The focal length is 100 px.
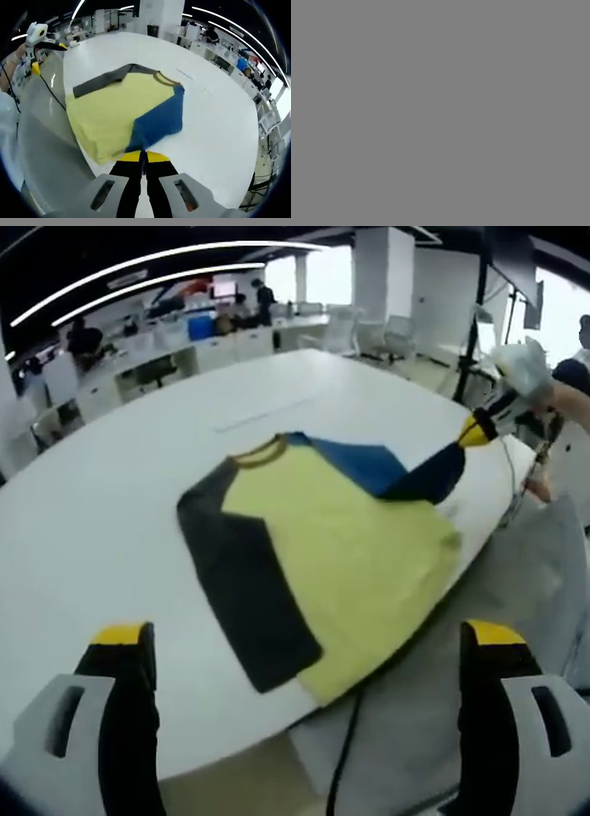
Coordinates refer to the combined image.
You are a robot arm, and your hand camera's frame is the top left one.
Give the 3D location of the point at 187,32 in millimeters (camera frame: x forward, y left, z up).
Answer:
(1614, -1071, 1870)

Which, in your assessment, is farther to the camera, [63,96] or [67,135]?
[63,96]

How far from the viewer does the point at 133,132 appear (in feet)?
0.824

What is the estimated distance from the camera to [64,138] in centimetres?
22.2

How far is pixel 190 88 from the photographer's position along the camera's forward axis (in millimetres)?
399

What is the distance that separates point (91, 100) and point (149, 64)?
0.356 meters

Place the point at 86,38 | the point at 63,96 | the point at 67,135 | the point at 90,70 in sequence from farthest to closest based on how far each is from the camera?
the point at 86,38 > the point at 90,70 > the point at 63,96 > the point at 67,135

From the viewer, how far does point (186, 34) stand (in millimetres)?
1666

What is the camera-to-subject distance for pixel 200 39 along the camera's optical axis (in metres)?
1.801

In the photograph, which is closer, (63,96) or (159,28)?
(63,96)

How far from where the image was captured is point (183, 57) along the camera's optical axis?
653 mm

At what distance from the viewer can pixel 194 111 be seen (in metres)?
0.320

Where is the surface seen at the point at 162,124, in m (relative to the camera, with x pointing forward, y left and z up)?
(0.262, -0.052, -0.042)

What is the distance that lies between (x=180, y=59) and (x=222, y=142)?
1.996 ft

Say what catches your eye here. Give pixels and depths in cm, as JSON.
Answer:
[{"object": "blue sleeve", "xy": [157, 123], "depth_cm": 26.6}]

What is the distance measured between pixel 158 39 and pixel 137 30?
7.543 ft

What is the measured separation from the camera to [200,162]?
20.8 cm

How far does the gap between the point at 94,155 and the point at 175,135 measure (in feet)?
0.746
